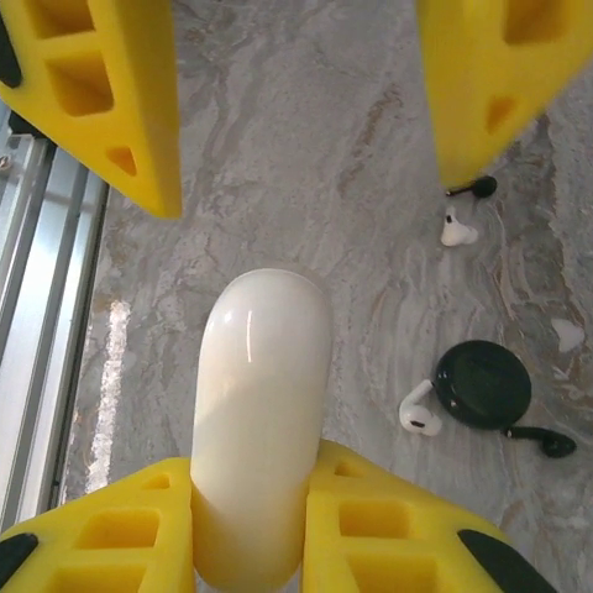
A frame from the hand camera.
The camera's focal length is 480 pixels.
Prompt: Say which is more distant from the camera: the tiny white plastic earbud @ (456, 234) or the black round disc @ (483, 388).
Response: tiny white plastic earbud

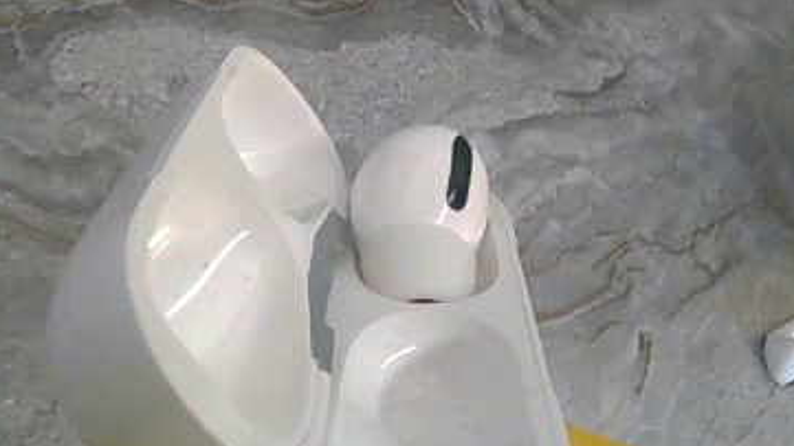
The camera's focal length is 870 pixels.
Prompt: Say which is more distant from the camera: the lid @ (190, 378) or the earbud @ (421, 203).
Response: earbud

